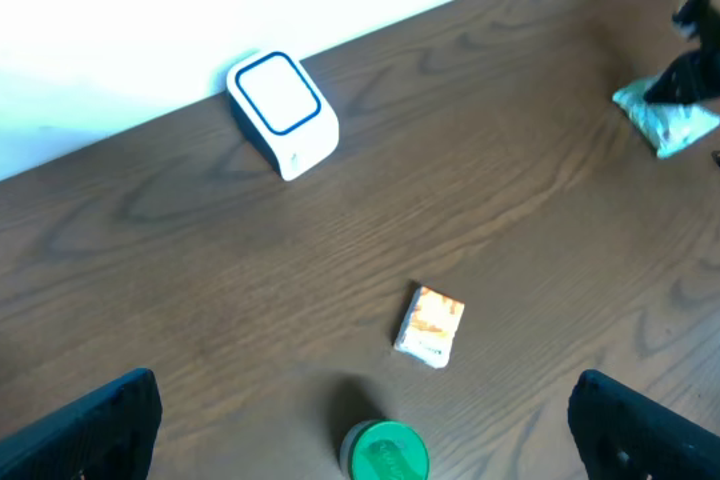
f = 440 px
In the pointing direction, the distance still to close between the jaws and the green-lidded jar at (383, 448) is 174 millimeters.
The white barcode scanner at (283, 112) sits 431 millimeters from the gripper's fingertips.
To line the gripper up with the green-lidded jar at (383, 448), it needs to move 18 millimeters to the right.
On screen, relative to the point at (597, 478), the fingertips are higher.
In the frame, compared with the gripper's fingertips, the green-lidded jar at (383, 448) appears lower.
